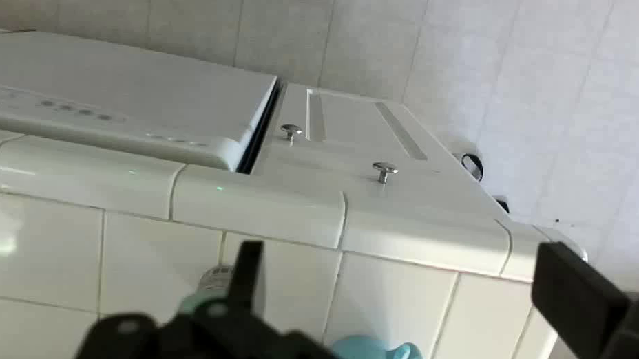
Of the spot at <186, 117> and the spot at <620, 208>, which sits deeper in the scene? The spot at <620, 208>.
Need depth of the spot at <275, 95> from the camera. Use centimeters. ~113.3 cm.
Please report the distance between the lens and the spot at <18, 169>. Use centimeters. ~44.5 cm.
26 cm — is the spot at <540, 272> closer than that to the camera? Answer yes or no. Yes.
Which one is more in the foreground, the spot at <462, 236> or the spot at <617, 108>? The spot at <462, 236>.
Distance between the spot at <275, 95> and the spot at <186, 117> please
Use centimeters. ~48.8 cm.
